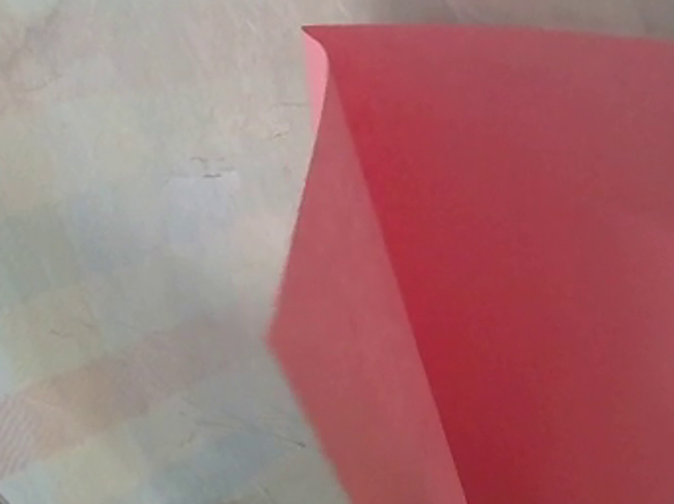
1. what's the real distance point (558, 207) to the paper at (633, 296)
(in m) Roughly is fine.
~0.02 metres
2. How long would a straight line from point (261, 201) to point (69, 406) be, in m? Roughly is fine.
~0.24 metres
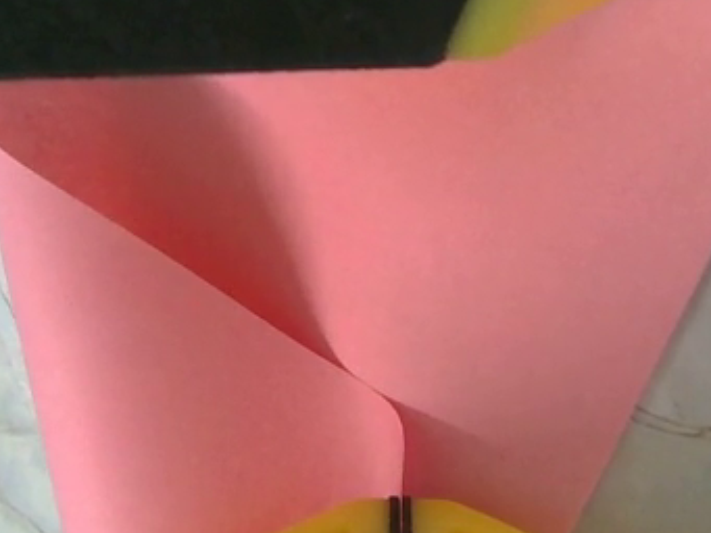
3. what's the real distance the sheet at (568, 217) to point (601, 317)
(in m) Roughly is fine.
~0.01 metres
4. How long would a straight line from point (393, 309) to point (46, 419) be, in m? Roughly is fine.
~0.05 metres
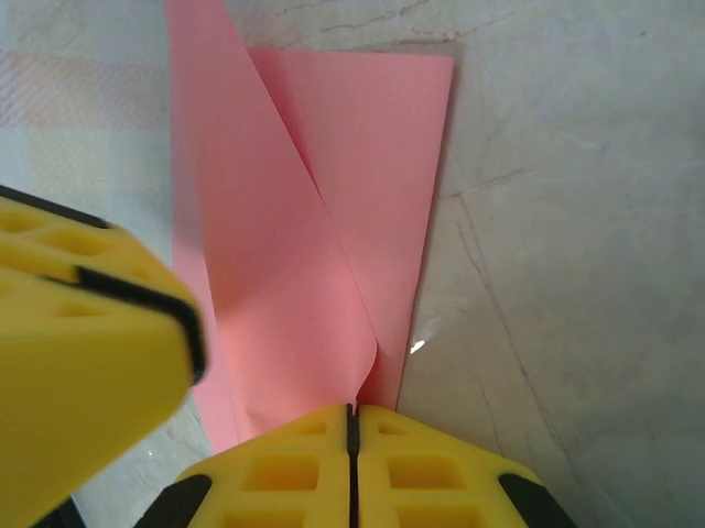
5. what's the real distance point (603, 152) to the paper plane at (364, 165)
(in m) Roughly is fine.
~0.04 metres
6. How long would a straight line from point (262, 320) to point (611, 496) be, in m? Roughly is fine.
~0.08 metres
